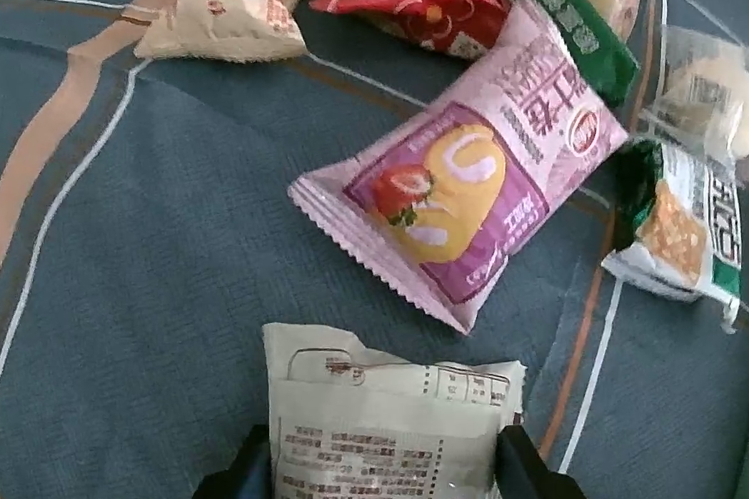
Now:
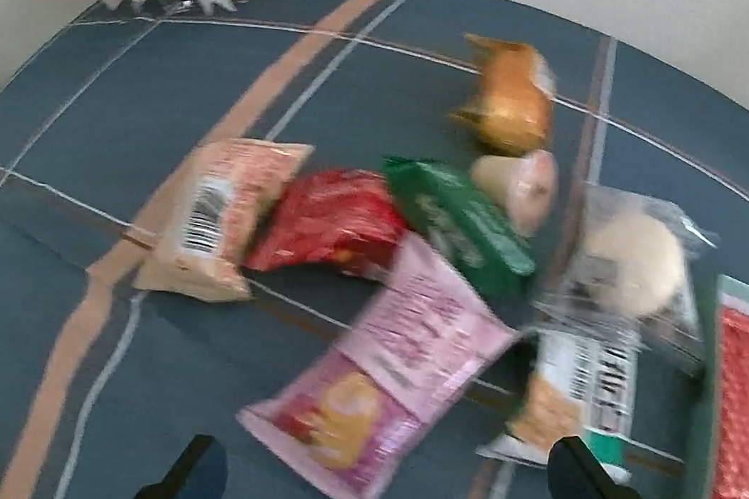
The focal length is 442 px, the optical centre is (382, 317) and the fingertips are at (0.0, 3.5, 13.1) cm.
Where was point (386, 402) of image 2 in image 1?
[511, 170]
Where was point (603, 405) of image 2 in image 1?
[722, 231]
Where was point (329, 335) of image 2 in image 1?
[405, 108]
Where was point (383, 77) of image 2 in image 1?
out of view
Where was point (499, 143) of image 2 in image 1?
out of view
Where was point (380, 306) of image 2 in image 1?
[500, 59]
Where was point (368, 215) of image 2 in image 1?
out of view
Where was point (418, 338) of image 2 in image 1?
[548, 100]
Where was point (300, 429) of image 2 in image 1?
[392, 200]
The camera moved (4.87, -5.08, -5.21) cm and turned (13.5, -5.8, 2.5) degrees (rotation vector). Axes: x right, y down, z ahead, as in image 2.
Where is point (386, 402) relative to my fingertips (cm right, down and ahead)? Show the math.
Match in image 1: (511, 170)
Lens distortion: small
Corrected for the turn = (511, 170) rotated by (-13.5, 5.8, -2.5) degrees = (549, 270)
Disparity in x = 549 − 386 = 163 px
Pixels from centre = 549 − 382 = 167 px
Depth = (focal length × move right − pixels from centre × move ahead) / disparity = (442 × 4.87 − 167 × (-5.21)) / 163 = (2152.54 − (-870.07)) / 163 = 3022.61 / 163 = 18.5 cm
Right of the camera = (x − centre x) × depth / focal length = (386 − 382) × 18.5 / 442 = 0.2 cm
Down from the camera = (y − centre y) × depth / focal length = (402 − 317) × 18.5 / 442 = 3.6 cm
Offset = (right, down, depth) − fingertips = (0.2, 3.6, 18.5) − (0.0, 3.5, 13.1) = (0.2, 0.1, 5.4) cm
Between the fingers? no
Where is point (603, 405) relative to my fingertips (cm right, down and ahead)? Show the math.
Match in image 1: (722, 231)
Lens distortion: too large to triangulate
Estimated depth ≈ 18.2 cm
Right of the camera ≈ 10.2 cm
Down from the camera ≈ 4.0 cm
Offset = (right, down, depth) − fingertips = (10.2, 4.0, 18.2) − (0.0, 3.5, 13.1) = (10.2, 0.5, 5.1) cm
Between the fingers? no
